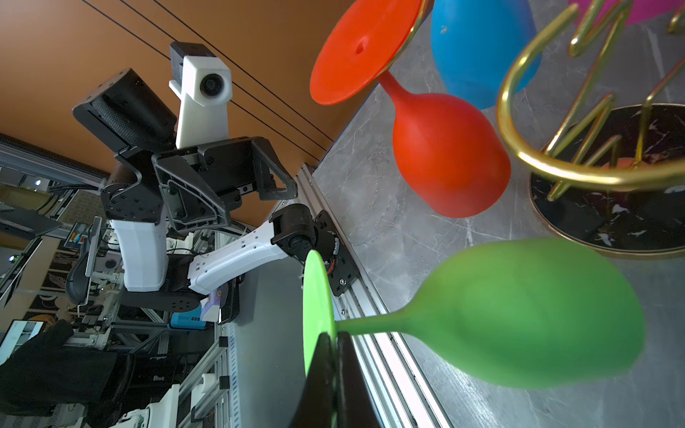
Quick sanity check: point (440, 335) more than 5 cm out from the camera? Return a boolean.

true

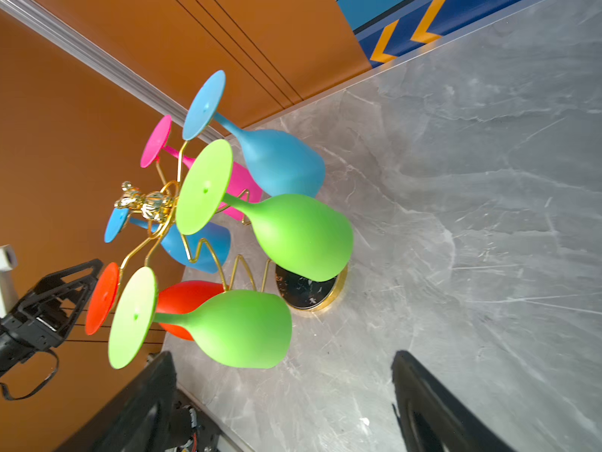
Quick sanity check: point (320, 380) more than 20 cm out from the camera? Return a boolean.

true

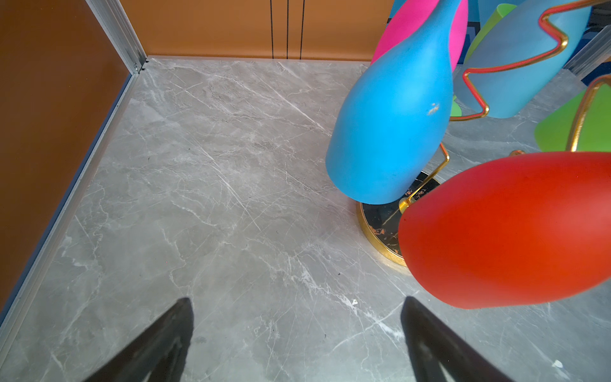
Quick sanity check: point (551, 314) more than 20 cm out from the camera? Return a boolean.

true

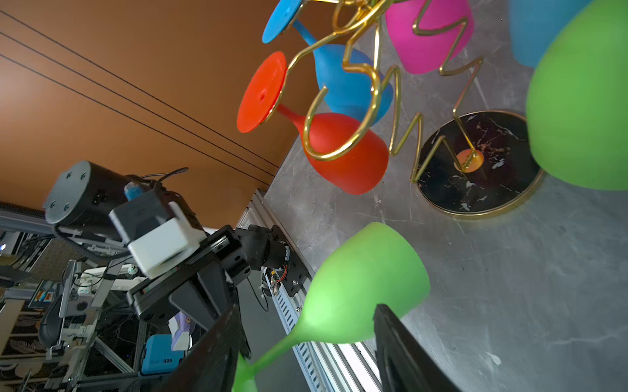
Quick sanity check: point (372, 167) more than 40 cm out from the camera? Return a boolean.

false

